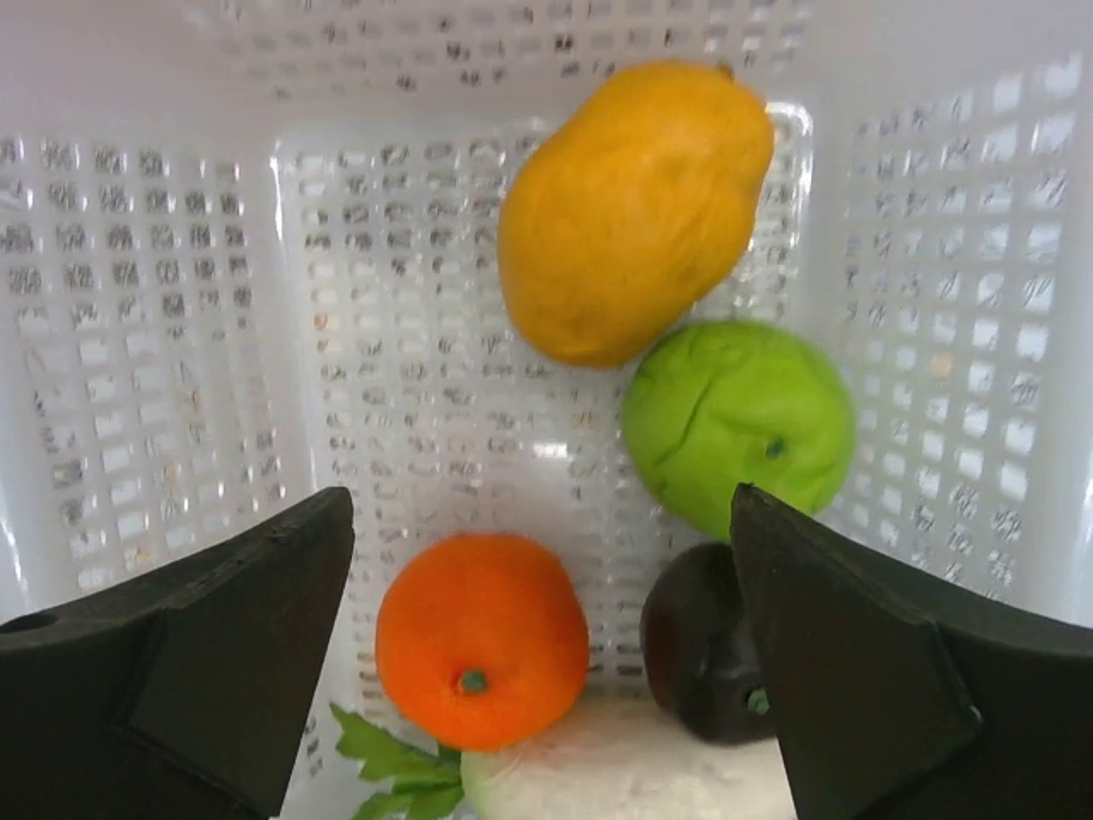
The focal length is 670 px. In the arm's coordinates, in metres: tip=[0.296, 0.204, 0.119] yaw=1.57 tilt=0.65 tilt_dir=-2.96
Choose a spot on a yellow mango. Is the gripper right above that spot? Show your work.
Yellow mango: pixel (627, 214)
Spot straight below the gripper: (583, 408)
Offset right in the image ≈ 0.017 m
Offset up in the image ≈ 0.064 m
Image right, in the arm's axes = (cos(yaw), sin(yaw)) = (cos(1.57), sin(1.57)) = (0.001, 1.000)
Image up, in the arm's axes = (-sin(yaw), cos(yaw)) = (-1.000, 0.001)
Move = offset right × image right + offset up × image up = 0.017 × (0.001, 1.000) + 0.064 × (-1.000, 0.001) = (-0.064, 0.017) m
New position = tip + move = (0.296, 0.204) + (-0.064, 0.017) = (0.232, 0.221) m
Length of the move = √((-0.064)² + 0.017²) = 0.066 m
Lined up (within 0.02 m)? 0.066 ≥ 0.02, so no
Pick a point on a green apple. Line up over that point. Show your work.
Green apple: pixel (735, 402)
Spot straight below the gripper: (583, 408)
Offset right in the image ≈ 0.046 m
Offset up in the image ≈ 0.016 m
Image right, in the arm's axes = (cos(yaw), sin(yaw)) = (cos(1.57), sin(1.57)) = (0.001, 1.000)
Image up, in the arm's axes = (-sin(yaw), cos(yaw)) = (-1.000, 0.001)
Move = offset right × image right + offset up × image up = 0.046 × (0.001, 1.000) + 0.016 × (-1.000, 0.001) = (-0.016, 0.046) m
New position = tip + move = (0.296, 0.204) + (-0.016, 0.046) = (0.280, 0.250) m
Length of the move = √((-0.016)² + 0.046²) = 0.049 m
Lined up already (within 0.02 m)? 0.049 ≥ 0.02, so no
